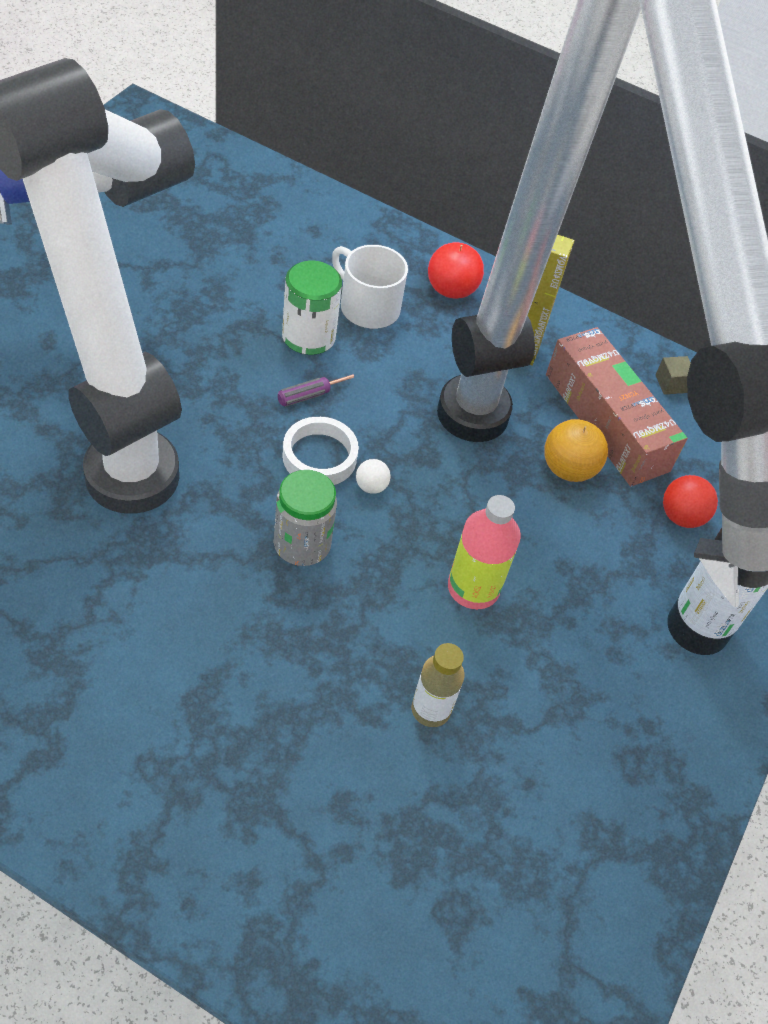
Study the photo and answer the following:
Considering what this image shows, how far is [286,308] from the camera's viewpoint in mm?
1516

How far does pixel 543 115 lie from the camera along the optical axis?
112.3cm

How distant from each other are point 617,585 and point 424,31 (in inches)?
38.44

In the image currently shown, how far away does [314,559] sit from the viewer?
1.349 meters

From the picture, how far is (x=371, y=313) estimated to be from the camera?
158.3 centimetres

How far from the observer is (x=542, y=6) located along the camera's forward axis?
3455 mm

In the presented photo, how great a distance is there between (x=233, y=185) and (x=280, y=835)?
1.024 m

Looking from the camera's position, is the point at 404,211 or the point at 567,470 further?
the point at 404,211

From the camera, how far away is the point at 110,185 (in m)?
1.359

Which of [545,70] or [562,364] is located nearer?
[562,364]

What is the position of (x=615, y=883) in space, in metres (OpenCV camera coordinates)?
(0.239, 0.383, 1.178)

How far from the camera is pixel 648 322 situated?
6.501 feet

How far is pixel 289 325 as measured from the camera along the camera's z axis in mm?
1530

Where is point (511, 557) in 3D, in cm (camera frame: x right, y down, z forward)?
(14.3, 5.1, 128.3)

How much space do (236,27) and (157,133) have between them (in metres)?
0.783

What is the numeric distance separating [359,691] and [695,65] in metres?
0.722

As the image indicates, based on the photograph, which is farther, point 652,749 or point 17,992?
point 17,992
